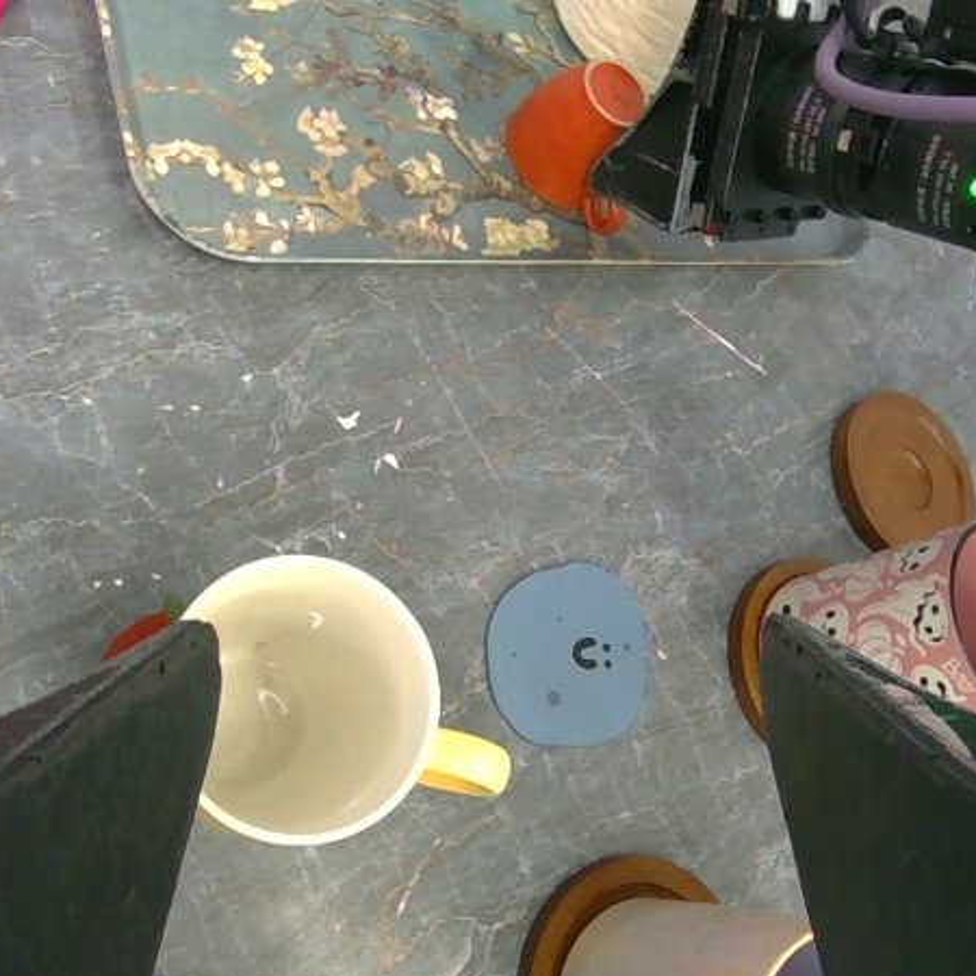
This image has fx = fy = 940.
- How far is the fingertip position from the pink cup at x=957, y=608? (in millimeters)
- Measured from the fingertips, the pink cup at x=957, y=608 is 280 millimeters away.
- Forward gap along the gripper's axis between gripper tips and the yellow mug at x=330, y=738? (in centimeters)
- Along the gripper's pointing direction, the yellow mug at x=330, y=738 lies ahead of the fingertips by 7.4 centimeters.
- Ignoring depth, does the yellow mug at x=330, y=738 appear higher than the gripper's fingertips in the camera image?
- No.
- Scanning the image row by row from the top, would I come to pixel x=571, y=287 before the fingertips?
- Yes.
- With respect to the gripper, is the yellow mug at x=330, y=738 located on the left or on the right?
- To grasp the yellow mug at x=330, y=738, the jaws have to slide left.
